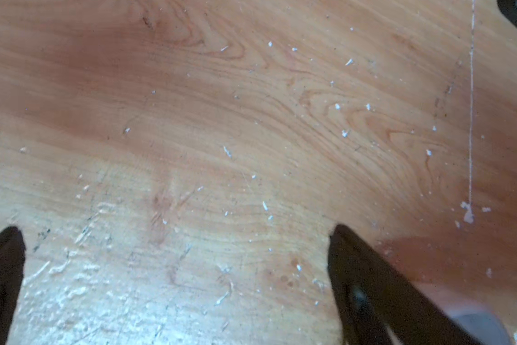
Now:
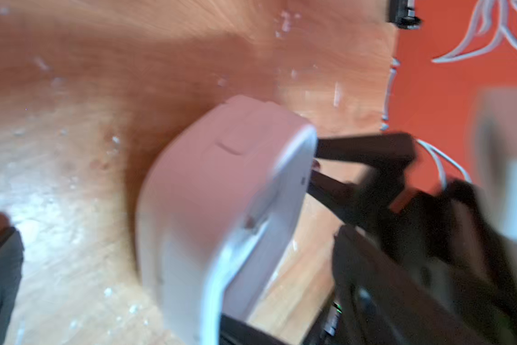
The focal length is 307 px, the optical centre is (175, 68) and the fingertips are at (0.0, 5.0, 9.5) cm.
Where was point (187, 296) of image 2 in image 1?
out of view
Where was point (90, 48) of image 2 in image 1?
[289, 202]
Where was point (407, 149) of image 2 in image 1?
out of view
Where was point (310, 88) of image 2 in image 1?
out of view
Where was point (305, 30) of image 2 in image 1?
[502, 227]
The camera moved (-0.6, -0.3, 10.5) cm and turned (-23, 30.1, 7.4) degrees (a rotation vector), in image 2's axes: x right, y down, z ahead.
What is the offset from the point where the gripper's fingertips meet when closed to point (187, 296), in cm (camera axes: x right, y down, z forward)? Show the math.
Same point in image 1: out of view, so can't triangulate
Depth ≈ 11.2 cm
Right of the camera ≈ 0.4 cm
Down from the camera ≈ 7.8 cm
From the fingertips = (right, down, depth) - fingertips = (0.4, 7.8, 11.2) - (0.0, 5.0, 9.5) = (0.4, 2.8, 1.7) cm
Is that point where the fingertips would close? no
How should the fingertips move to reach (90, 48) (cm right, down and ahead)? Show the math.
Same point in image 1: (289, 202)
Lens distortion: small
Without the rotation = (289, 202) rotated by (23, -30.1, -7.4) degrees = (125, 62)
Parallax in x = 125 - 90 = 35 px
Pixels from centre = 125 - 175 = -50 px
Depth = (focal length · move right - pixels from centre · move ahead) / parallax = (307 · (-0.6) - (-50) · 10.5) / 35 = (-184.2 - (-525)) / 35 = 340.8 / 35 = 9.7 cm
Right of the camera = (x - centre x) · depth / focal length = (90 - 175) · 9.7 / 307 = -2.7 cm
Down from the camera = (y - centre y) · depth / focal length = (48 - 68) · 9.7 / 307 = -0.6 cm
From the fingertips = (right, down, depth) - fingertips = (-2.7, -0.6, 9.7) - (0.0, 5.0, 9.5) = (-2.7, -5.6, 0.2) cm
Is that point where the fingertips would close? no
